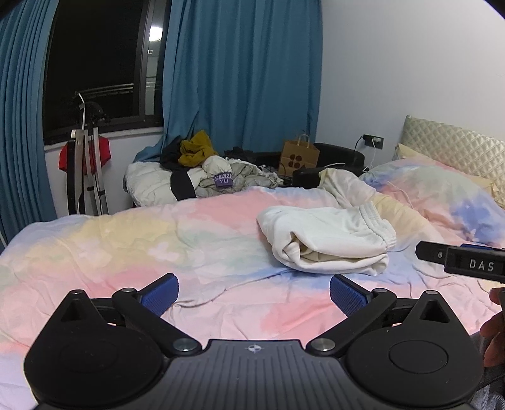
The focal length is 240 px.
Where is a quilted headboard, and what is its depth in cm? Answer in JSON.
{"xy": [449, 151], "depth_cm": 103.2}
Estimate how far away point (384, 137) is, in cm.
153.8
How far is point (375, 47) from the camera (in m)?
1.34
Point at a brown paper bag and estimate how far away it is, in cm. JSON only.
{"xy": [299, 154], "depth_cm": 185.5}
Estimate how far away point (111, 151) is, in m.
1.53
